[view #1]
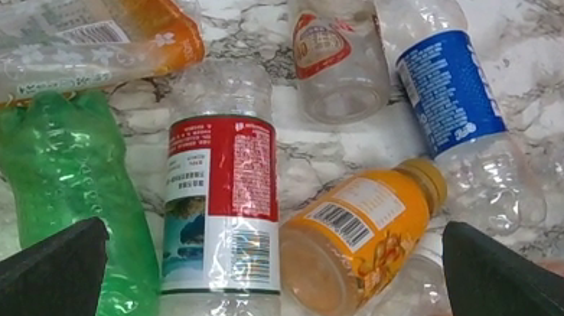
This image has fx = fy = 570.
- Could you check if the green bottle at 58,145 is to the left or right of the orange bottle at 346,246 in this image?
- left
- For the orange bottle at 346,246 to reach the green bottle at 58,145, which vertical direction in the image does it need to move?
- up
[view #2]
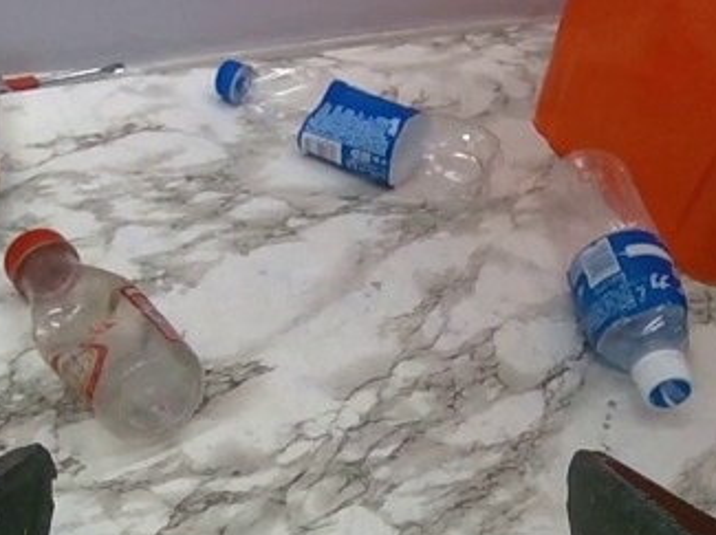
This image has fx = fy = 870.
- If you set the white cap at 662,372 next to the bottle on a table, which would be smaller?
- the white cap
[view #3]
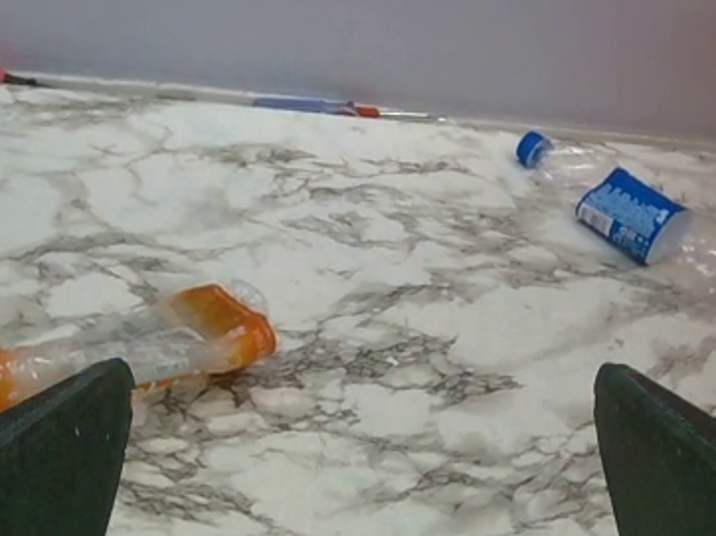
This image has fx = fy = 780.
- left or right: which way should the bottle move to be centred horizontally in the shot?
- left
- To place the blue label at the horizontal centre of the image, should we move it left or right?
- left
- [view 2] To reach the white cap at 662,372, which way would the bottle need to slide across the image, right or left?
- right
